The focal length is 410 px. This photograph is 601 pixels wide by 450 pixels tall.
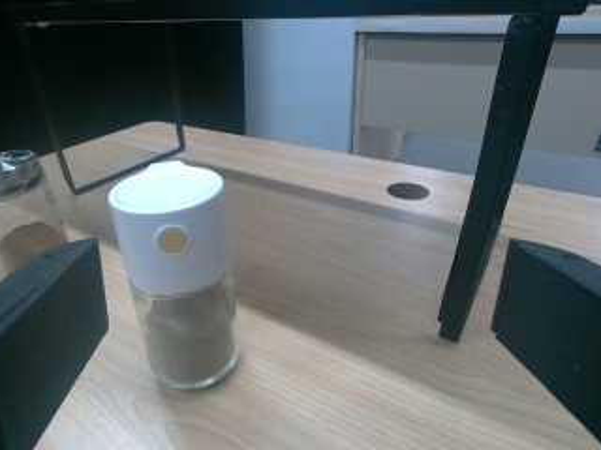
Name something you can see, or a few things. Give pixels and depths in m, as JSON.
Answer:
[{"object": "white cap", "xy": [175, 282], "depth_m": 0.268}]

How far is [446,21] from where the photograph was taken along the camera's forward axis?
1.52 metres

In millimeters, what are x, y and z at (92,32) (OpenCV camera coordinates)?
(-635, -590, 1188)

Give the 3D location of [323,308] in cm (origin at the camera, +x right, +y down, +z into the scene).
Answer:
(2.2, 8.4, 41.4)

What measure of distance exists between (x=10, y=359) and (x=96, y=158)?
2.774ft

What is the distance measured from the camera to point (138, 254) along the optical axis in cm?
26.1

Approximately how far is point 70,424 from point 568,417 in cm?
36.1

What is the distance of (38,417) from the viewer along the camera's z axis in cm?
6.7

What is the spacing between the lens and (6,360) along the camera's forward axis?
0.06 meters

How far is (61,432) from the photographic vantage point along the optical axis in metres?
0.28

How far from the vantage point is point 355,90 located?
71.68 inches

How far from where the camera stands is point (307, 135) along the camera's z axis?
2058 mm

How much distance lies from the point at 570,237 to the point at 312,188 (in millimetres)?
349

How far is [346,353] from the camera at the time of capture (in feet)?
1.19

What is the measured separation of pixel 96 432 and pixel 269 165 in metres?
0.55

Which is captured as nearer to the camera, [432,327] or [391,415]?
[391,415]

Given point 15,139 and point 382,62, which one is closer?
point 15,139
